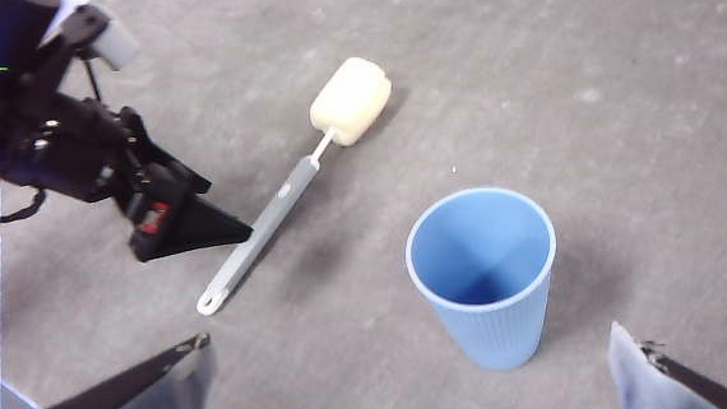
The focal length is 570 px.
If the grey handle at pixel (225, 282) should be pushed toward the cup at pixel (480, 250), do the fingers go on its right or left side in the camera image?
Left
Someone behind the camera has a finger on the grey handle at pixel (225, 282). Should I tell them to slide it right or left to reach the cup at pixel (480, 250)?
Right
